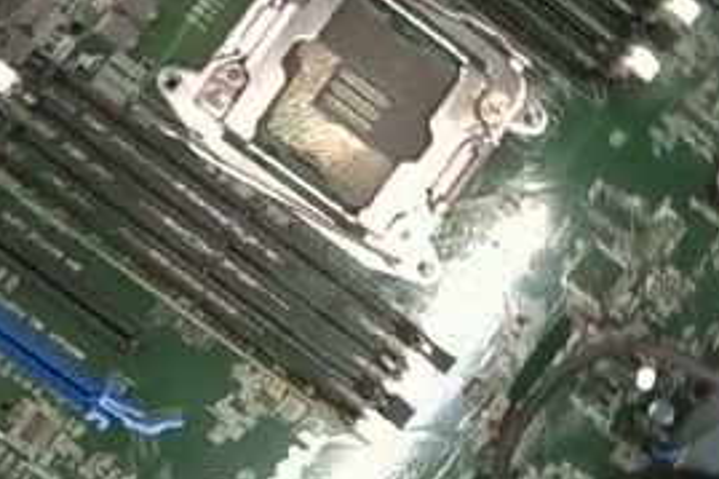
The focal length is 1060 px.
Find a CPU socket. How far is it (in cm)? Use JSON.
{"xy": [356, 94], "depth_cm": 31.9}
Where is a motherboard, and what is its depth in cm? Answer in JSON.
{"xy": [183, 159], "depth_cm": 31.4}
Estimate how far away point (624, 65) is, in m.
0.31
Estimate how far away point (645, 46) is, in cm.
31.1
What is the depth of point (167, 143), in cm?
31.3
